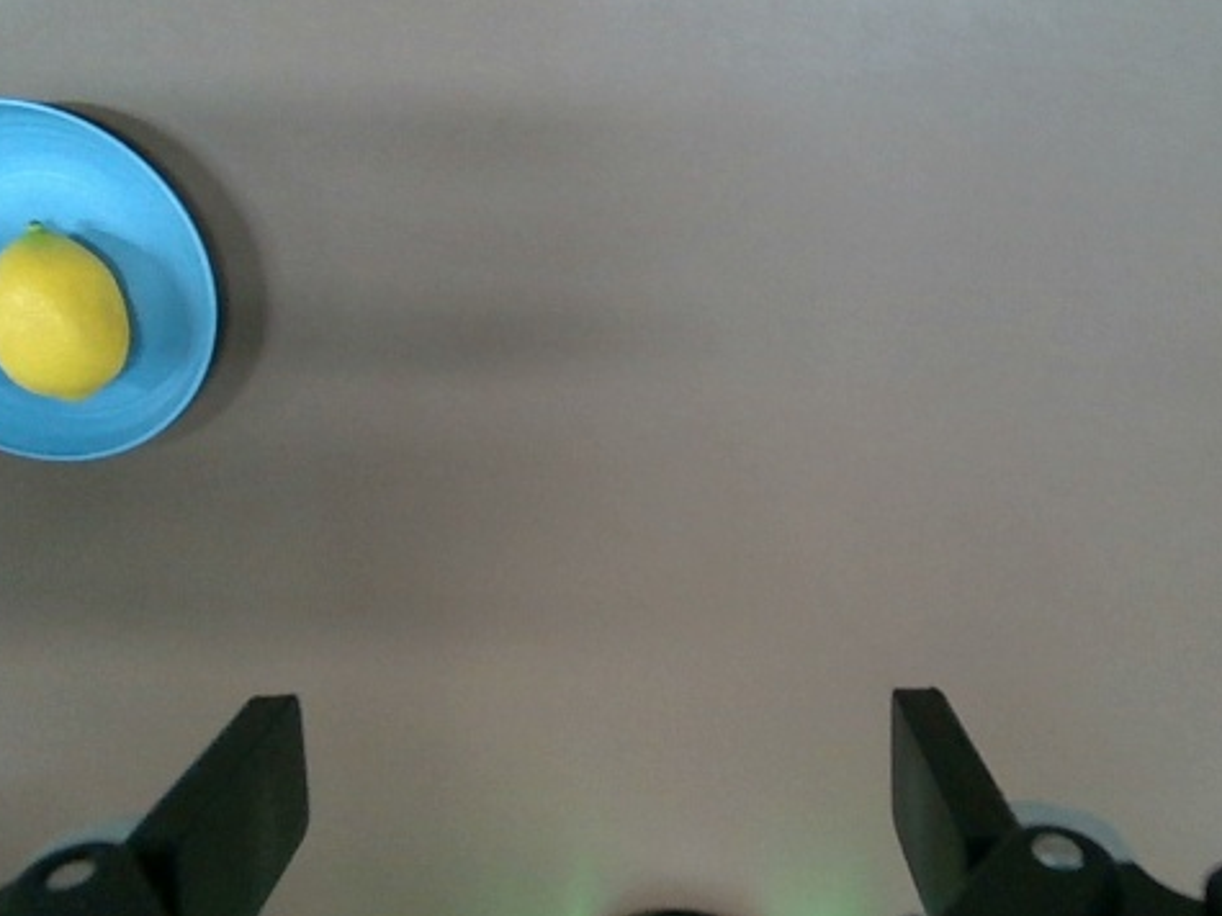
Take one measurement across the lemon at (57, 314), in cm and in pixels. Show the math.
True size: about 7.0 cm
Edge pixels: (4, 368), (106, 266)
Apparent size = sqrt((106 - 4)^2 + (368 - 266)^2) = 144 px
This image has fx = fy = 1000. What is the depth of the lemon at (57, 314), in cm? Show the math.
Distance = focal length * true size / apparent size = 1000 * 7.0 / 144 = 48.6 cm
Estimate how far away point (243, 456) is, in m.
0.580
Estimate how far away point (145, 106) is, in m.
0.518
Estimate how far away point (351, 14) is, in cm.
50.3
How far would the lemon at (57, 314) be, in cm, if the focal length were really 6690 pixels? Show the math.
Distance = focal length * true size / apparent size = 6690 * 7.0 / 144 = 325.2 cm
